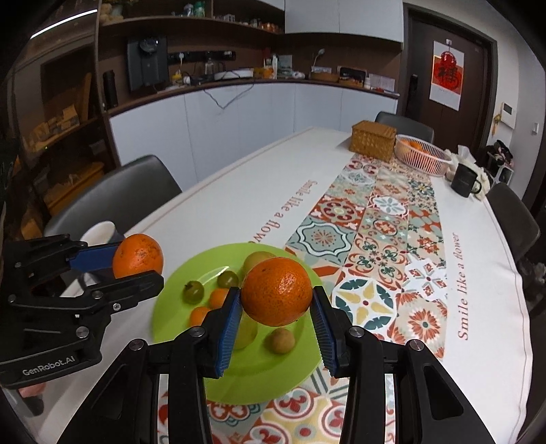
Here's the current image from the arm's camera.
Which would a tape measure from the camera show a bigger reading for, the patterned runner at x=372, y=239 or the small orange fruit at x=275, y=290?

The patterned runner

Suppose someone insists the small orange fruit at x=275, y=290 is not closer to the camera than the patterned runner at x=372, y=239. Are they right or wrong?

Wrong

A person stands across from the camera looking straight at it. To that person, is the small orange fruit at x=275, y=290 on the left or right side of the patterned runner at x=372, y=239?

Right

